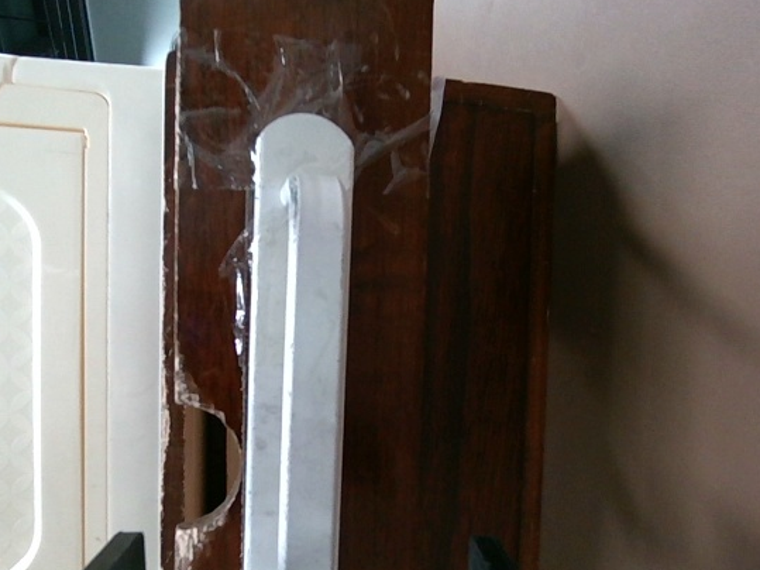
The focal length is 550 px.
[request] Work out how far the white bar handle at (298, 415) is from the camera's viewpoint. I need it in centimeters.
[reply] 14.5 cm
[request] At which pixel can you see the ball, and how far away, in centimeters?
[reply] not in the image
